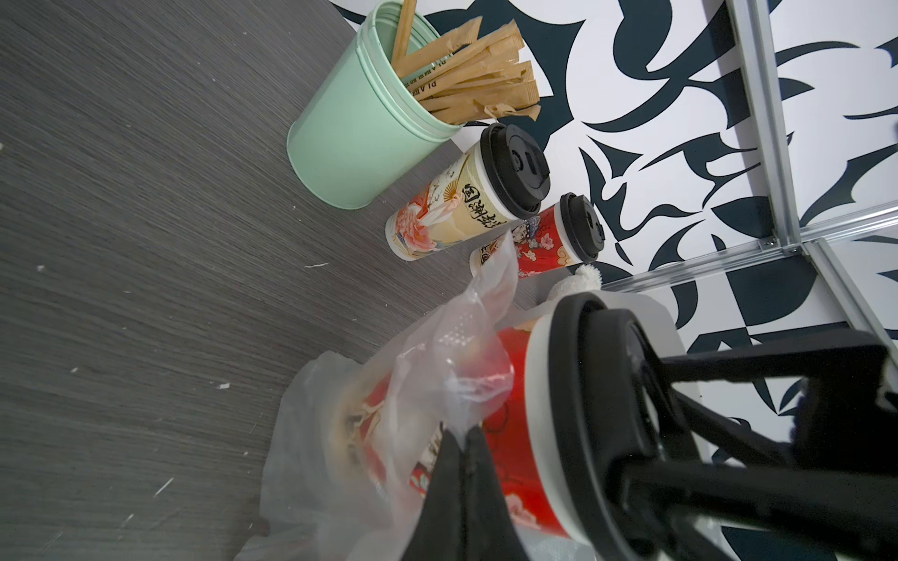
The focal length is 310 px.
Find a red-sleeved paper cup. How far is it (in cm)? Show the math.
Location: (559, 238)
Edges: (550, 207), (563, 266)
Size in the image = sqrt((563 - 550)^2 + (266 - 207)^2) = 60 px
Real size ≈ 7.1 cm
Depth = focal length * real size / size in the image = 310 * 7.1 / 60 = 36.7 cm
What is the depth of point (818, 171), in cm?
55.0
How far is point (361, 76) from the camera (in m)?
0.227
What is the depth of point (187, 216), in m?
0.232
